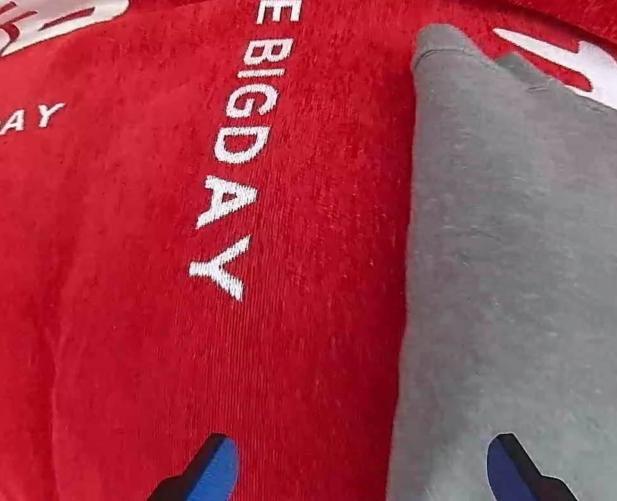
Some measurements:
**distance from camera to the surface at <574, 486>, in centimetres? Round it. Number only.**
13

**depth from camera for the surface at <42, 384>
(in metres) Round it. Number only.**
0.23

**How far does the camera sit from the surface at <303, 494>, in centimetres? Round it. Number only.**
18

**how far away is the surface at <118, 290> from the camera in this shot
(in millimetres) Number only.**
229

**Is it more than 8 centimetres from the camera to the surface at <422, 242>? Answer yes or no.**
Yes.

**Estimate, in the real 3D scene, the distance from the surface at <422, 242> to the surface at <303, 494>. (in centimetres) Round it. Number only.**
14

